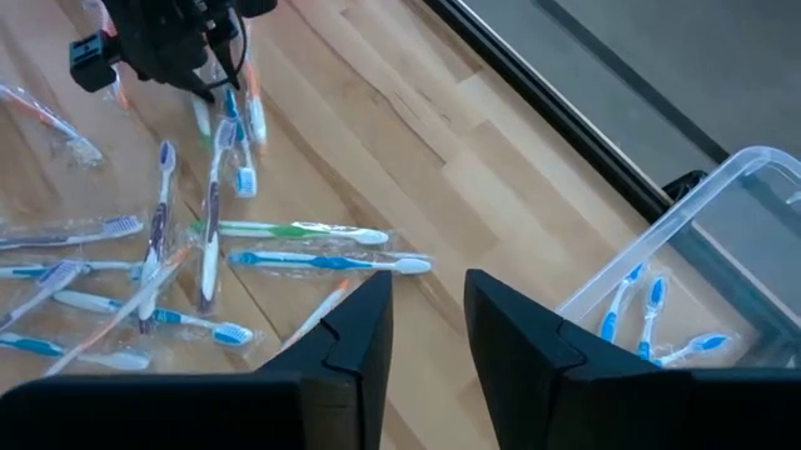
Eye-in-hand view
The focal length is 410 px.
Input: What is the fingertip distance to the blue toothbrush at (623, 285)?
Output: approximately 34.9 centimetres
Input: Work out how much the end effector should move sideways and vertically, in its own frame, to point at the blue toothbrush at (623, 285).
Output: right 20.5 centimetres, down 13.8 centimetres
